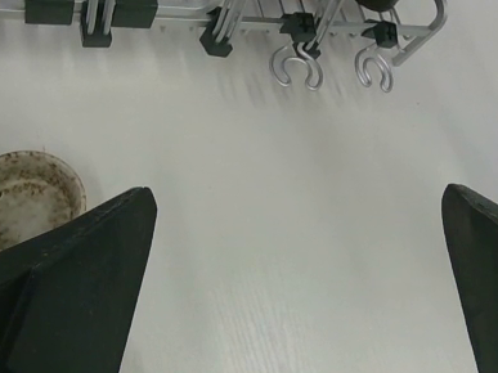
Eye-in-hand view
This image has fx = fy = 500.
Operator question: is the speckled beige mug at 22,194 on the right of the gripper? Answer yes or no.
No
